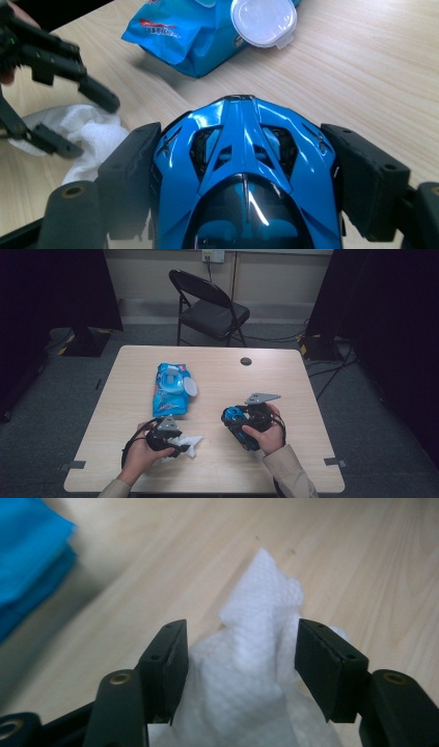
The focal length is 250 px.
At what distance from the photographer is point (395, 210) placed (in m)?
0.067

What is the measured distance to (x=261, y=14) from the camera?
0.258 m

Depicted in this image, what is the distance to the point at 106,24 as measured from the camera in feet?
1.317

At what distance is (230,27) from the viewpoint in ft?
0.808

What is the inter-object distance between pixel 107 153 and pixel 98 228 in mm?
158

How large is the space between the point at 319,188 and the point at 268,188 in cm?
1.5

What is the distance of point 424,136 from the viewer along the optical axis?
180 mm

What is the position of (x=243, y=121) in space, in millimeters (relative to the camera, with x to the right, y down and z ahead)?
(8, -1, 79)

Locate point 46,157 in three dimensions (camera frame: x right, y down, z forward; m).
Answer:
(-0.171, 0.032, 0.239)

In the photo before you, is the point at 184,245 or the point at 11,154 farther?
the point at 11,154

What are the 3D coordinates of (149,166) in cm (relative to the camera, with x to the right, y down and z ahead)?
(-2.3, 1.3, 7.8)

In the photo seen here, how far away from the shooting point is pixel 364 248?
14.5 cm

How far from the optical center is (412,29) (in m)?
0.254

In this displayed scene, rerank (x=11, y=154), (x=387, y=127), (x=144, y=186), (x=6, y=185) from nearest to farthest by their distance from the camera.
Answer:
(x=144, y=186) < (x=387, y=127) < (x=6, y=185) < (x=11, y=154)

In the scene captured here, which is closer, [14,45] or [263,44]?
[14,45]

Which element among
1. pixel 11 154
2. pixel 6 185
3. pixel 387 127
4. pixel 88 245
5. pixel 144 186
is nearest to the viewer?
pixel 88 245

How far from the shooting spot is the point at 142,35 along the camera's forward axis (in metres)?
0.277

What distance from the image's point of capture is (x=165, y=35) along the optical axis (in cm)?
25.7

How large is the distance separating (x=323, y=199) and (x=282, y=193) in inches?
0.47

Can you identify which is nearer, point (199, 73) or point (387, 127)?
point (387, 127)

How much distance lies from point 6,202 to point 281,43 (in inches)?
11.94

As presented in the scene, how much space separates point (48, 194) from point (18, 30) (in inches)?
5.54

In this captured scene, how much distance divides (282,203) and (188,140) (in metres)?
0.033
